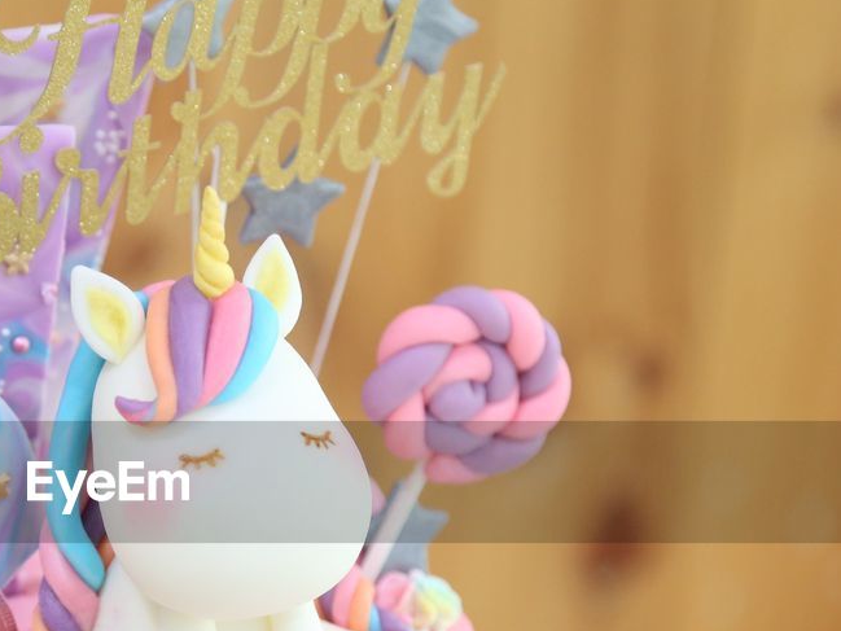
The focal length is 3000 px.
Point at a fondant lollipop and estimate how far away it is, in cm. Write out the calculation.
Position in the image: (461, 395)
Endpoints: (362, 568), (525, 299)
Span in the image = √((525 − 362)² + (568 − 299)²) = 315 px
Physical span ≈ 6.5 cm
Distance from the camera = focal length × physical span / span in the image = 3000 × 6.5 / 315 = 61.9 cm
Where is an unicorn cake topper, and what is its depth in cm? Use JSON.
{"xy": [204, 596], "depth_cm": 59.4}
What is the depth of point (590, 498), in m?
1.116
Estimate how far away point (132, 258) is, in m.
0.988
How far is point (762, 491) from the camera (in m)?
1.150
